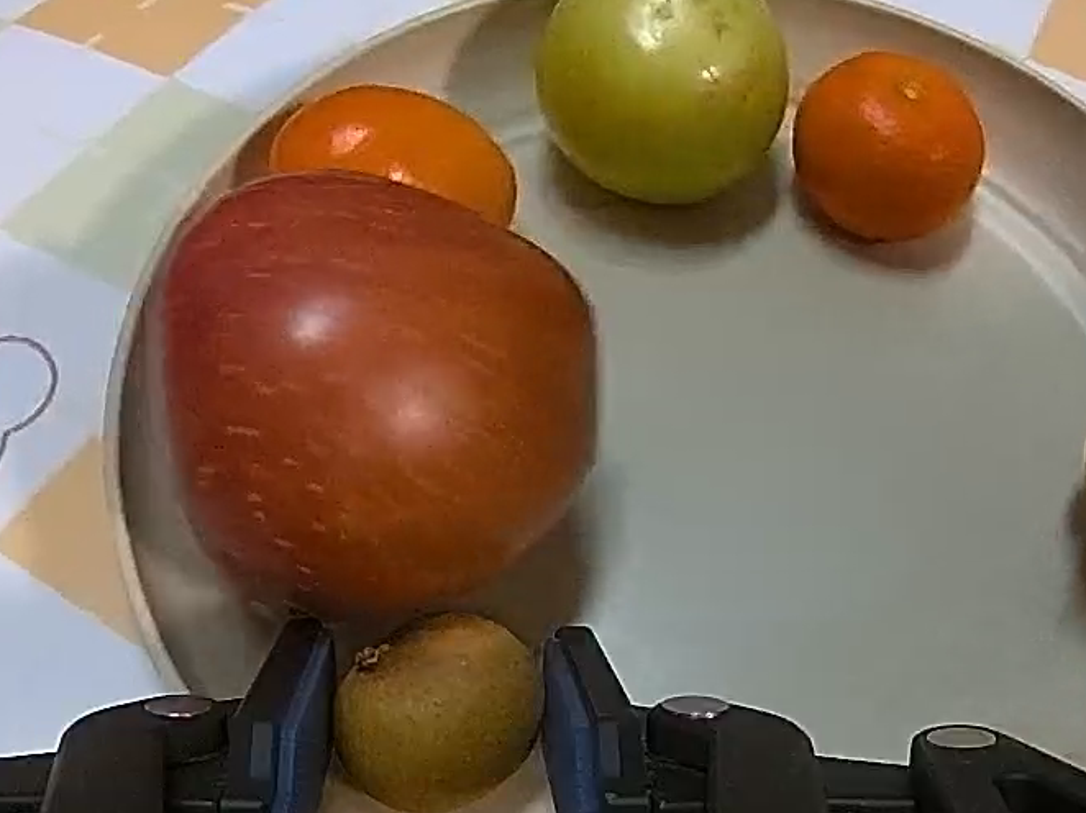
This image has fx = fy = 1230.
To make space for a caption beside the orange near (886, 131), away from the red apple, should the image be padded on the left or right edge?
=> right
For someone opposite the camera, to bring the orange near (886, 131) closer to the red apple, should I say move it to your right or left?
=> right
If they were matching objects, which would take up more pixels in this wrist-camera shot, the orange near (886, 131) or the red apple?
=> the red apple
